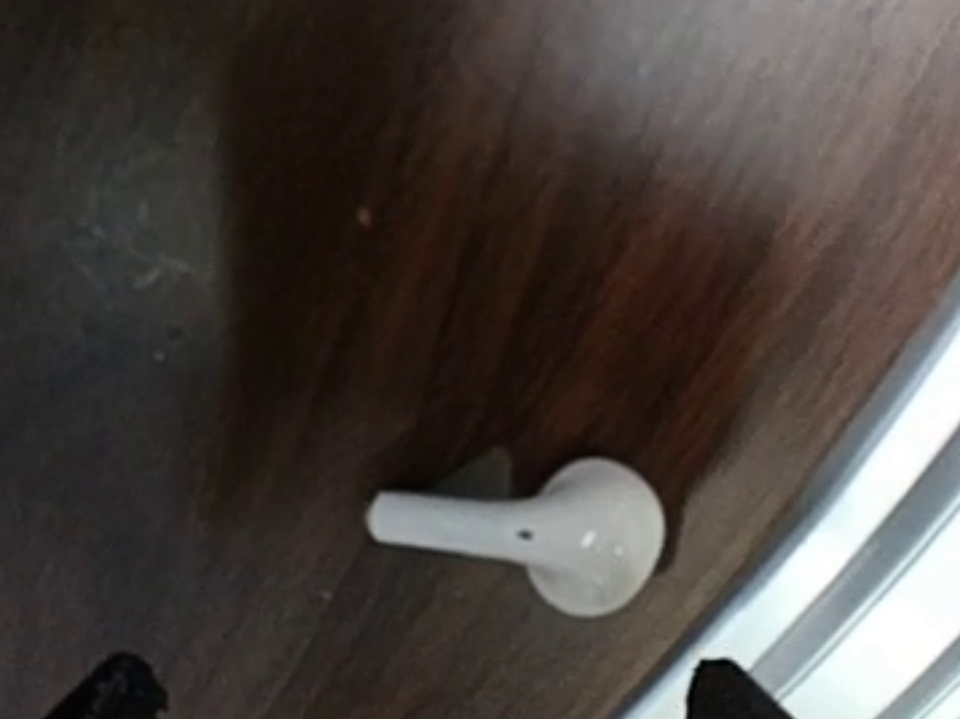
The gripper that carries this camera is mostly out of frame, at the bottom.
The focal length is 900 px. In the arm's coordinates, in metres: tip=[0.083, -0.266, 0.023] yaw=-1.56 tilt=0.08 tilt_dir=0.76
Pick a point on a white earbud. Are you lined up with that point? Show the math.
White earbud: pixel (588, 537)
Going straight down, the gripper lands at: (429, 616)
Offset right in the image ~ 0.018 m
Offset up in the image ~ 0.018 m
Image right, in the arm's axes = (cos(yaw), sin(yaw)) = (cos(-1.56), sin(-1.56)) = (0.011, -1.000)
Image up, in the arm's axes = (-sin(yaw), cos(yaw)) = (1.000, 0.011)
Move = offset right * image right + offset up * image up = 0.018 * (0.011, -1.000) + 0.018 * (1.000, 0.011) = (0.018, -0.018) m
New position = tip + move = (0.083, -0.266) + (0.018, -0.018) = (0.101, -0.284) m
Length of the move = sqrt(0.018**2 + (-0.018)**2) = 0.025 m
Lined up (within 0.02 m)? 0.025 >= 0.02, so no
